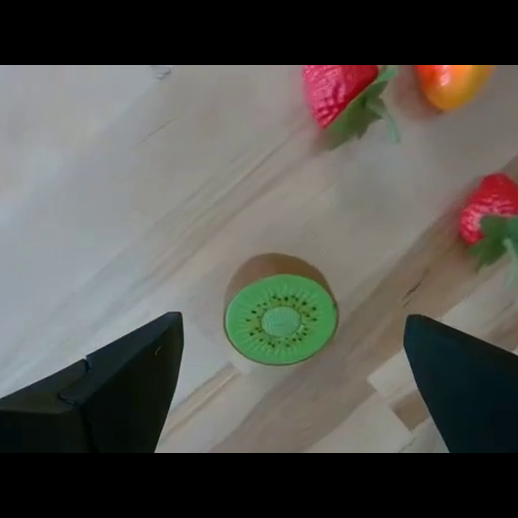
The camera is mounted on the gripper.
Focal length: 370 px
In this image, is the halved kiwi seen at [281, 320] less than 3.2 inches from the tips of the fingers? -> yes
